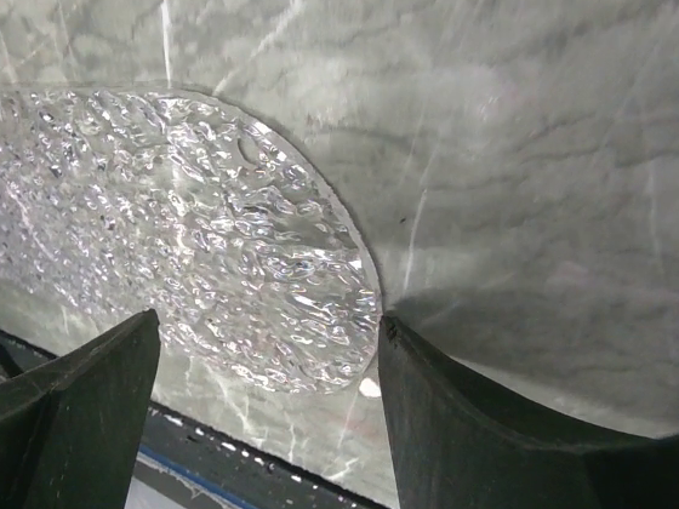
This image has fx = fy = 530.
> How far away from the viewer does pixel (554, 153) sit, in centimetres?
Approximately 10.3 centimetres.
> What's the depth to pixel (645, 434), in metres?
It's 0.131 metres away.
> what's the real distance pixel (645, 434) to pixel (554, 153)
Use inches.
About 2.9 inches.
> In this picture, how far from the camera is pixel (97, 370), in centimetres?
Roughly 9.8 centimetres from the viewpoint.
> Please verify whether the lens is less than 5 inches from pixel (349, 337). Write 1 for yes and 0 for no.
0
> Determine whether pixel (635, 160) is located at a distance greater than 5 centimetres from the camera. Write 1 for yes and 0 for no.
1
